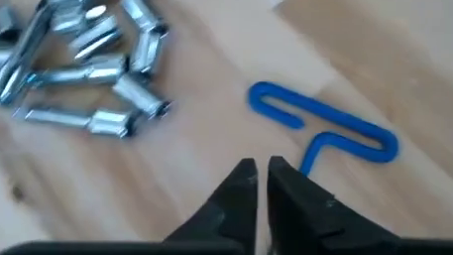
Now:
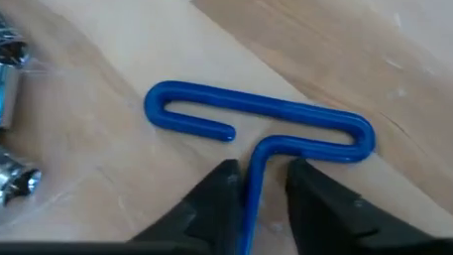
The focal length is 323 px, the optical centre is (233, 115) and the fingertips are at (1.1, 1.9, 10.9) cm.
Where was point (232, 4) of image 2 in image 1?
[301, 14]
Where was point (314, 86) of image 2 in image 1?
[353, 72]
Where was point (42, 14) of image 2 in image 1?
[177, 8]
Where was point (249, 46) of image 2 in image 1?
[312, 42]
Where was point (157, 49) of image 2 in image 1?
[251, 40]
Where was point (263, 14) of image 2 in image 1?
[322, 23]
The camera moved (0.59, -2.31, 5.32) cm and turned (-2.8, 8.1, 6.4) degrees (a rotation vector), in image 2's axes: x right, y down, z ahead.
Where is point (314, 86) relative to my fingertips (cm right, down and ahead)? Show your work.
Same point in image 1: (353, 72)
Lens distortion: small
Corrected for the turn = (353, 72) rotated by (2.8, -8.1, -6.4) degrees = (298, 48)
Disparity in y = 48 − 86 = -38 px
Pixels from centre = 48 − 115 = -67 px
Depth = (focal length × move down − pixels from centre × move ahead) ÷ disparity = (323 × (-2.31) − (-67) × 5.32) ÷ (-38) = (-746.13 − (-356.44)) ÷ (-38) = -389.69 ÷ (-38) = 10.3 cm
Right of the camera = (x − centre x) × depth ÷ focal length = (314 − 233) × 10.3 ÷ 323 = 2.6 cm
Down from the camera = (y − centre y) × depth ÷ focal length = (86 − 115) × 10.3 ÷ 323 = -0.9 cm
Offset = (right, down, depth) − fingertips = (2.6, -0.9, 10.3) − (1.1, 1.9, 10.9) = (1.5, -2.8, -0.6) cm
Would the fingertips close on that exact spot? no
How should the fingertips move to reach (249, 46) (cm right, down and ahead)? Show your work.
Same point in image 1: (312, 42)
Lens distortion: small
Corrected for the turn = (312, 42) rotated by (2.8, -8.1, -6.4) degrees = (256, 21)
Disparity in y = 21 − 46 = -25 px
Pixels from centre = 21 − 115 = -94 px
Depth = (focal length × move down − pixels from centre × move ahead) ÷ disparity = (323 × (-2.31) − (-94) × 5.32) ÷ (-25) = (-746.13 − (-500.08)) ÷ (-25) = -246.05 ÷ (-25) = 9.8 cm
Right of the camera = (x − centre x) × depth ÷ focal length = (249 − 233) × 9.8 ÷ 323 = 0.5 cm
Down from the camera = (y − centre y) × depth ÷ focal length = (46 − 115) × 9.8 ÷ 323 = -2.1 cm
Offset = (right, down, depth) − fingertips = (0.5, -2.1, 9.8) − (1.1, 1.9, 10.9) = (-0.6, -4.0, -1.1) cm
Would the fingertips close on that exact spot? no
